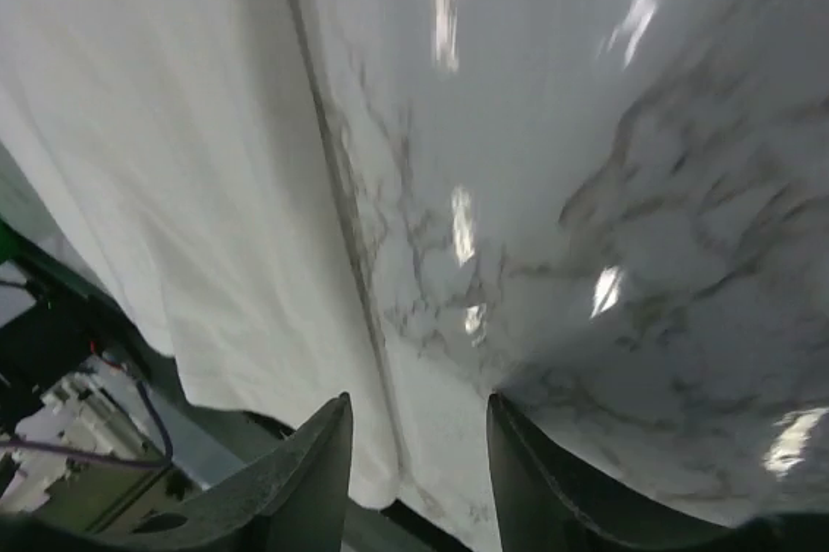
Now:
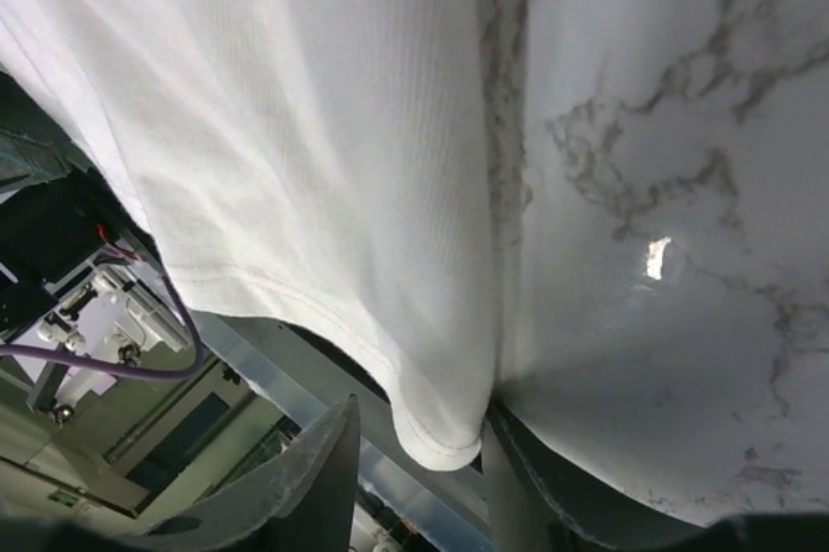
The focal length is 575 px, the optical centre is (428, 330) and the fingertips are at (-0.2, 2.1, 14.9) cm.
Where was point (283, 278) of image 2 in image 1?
[260, 382]
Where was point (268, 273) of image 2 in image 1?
[250, 378]
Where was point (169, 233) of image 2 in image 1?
[185, 352]
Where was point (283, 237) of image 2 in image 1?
[263, 355]
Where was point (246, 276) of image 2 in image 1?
[235, 380]
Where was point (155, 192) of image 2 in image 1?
[182, 327]
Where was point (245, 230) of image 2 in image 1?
[237, 351]
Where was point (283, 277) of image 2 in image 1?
[260, 381]
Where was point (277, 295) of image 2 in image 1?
[254, 393]
